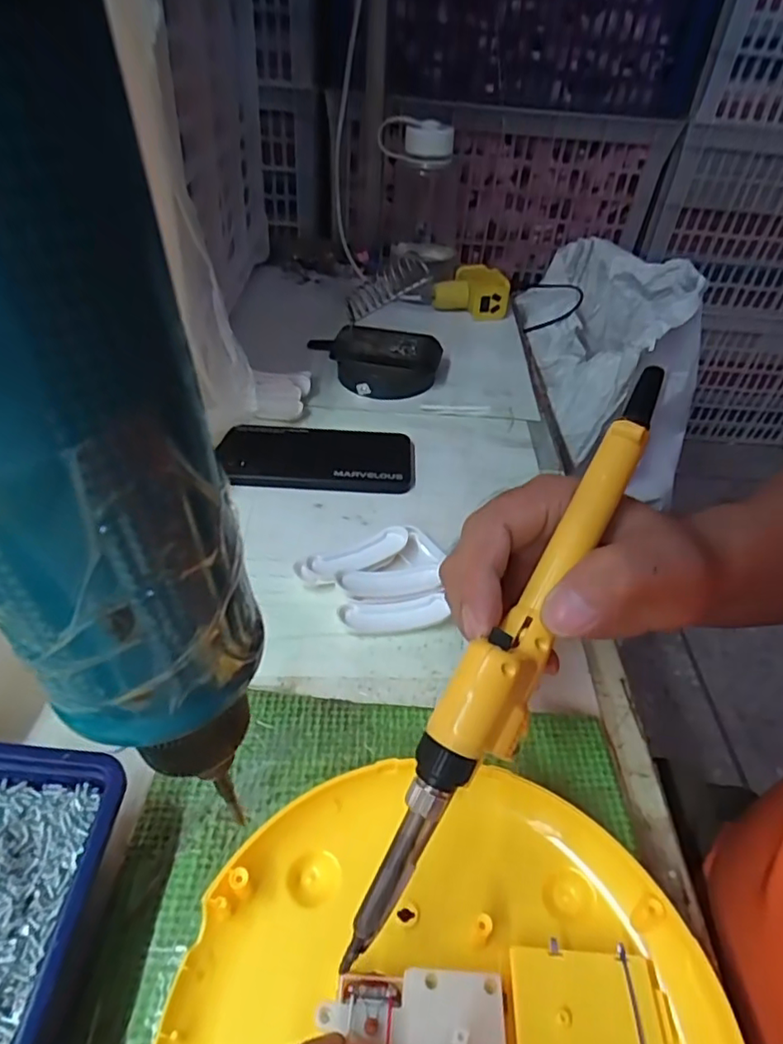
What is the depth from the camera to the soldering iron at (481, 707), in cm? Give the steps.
Opposite edges: (648, 369), (341, 975)
Actual size parallel to the image plane: about 24.1 cm
Size in the image = sqrt((648 - 341)^2 + (975 - 369)^2) = 679 px
Focal length: about 570 px
Distance from the camera = focal length * actual size / size in the image = 570 * 24.1 / 679 = 20.2 cm
